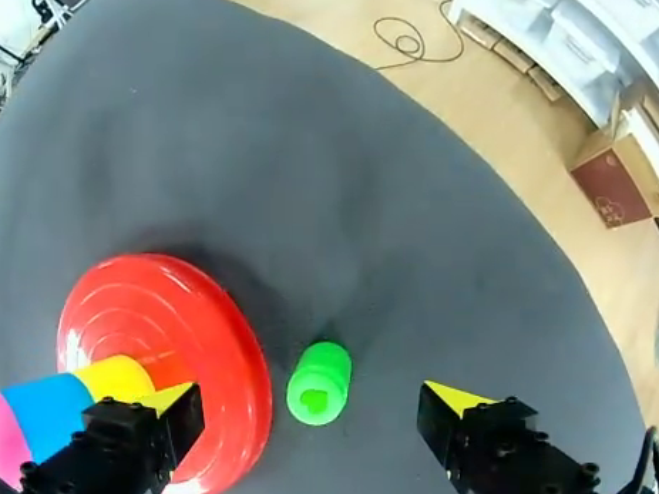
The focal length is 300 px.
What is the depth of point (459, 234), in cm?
15.0
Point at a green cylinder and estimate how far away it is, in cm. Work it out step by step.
Position in the image: (319, 383)
Edges: (295, 371), (348, 396)
Apparent size = sqrt((348 - 295)**2 + (396 - 371)**2) = 59 px
Real size ~ 2.4 cm
Depth = focal length * real size / apparent size = 300 * 2.4 / 59 = 12.2 cm
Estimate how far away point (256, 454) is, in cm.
15.7
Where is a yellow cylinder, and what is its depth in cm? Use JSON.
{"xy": [117, 377], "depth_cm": 12.7}
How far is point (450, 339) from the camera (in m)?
0.151
